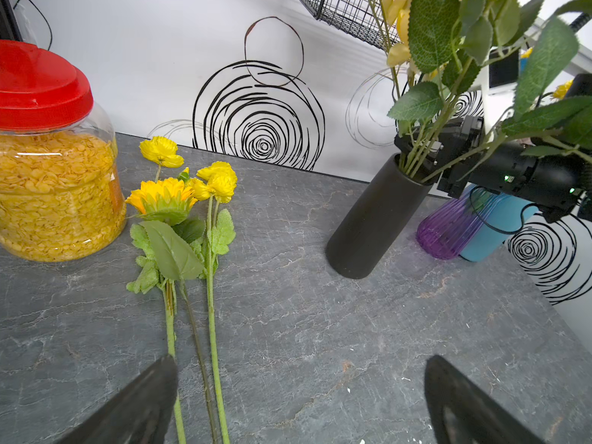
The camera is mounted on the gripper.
If the picture were rotated 90 degrees to the right, would the fuzzy green stem at (x=209, y=223) sit below or above the black vase at (x=381, y=212)? above
From this camera angle, which side of the black vase at (x=381, y=212) should you avoid searching to find the fuzzy green stem at (x=209, y=223): right or left? right
